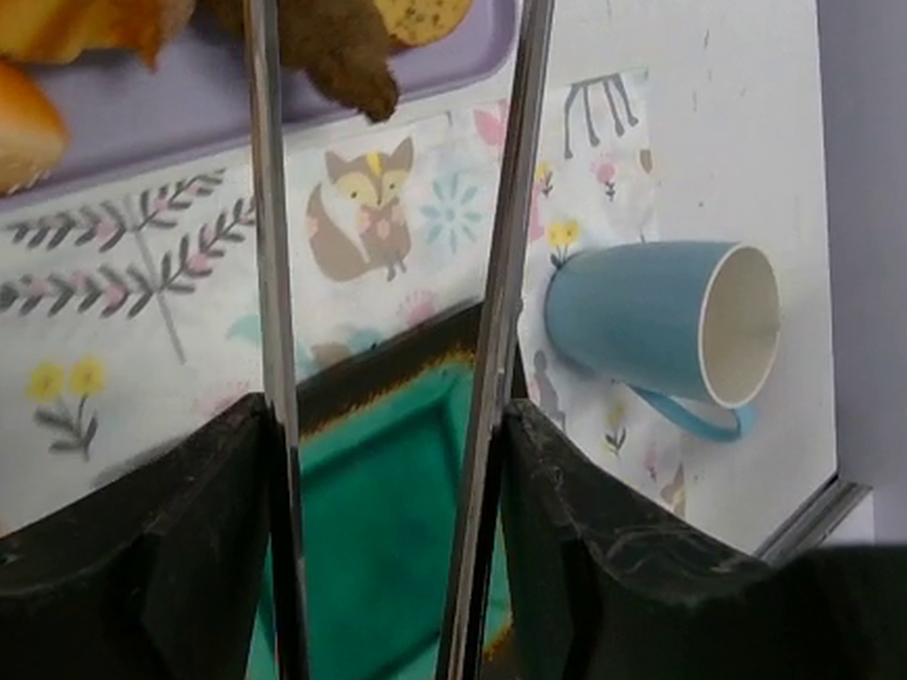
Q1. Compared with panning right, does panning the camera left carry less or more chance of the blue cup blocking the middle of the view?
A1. less

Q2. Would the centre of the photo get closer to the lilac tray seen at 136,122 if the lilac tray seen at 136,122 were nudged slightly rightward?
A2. yes

